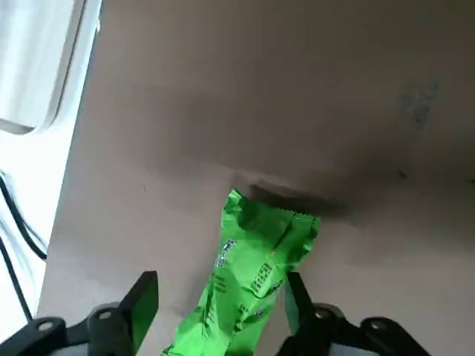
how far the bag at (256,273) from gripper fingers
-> 0.019m
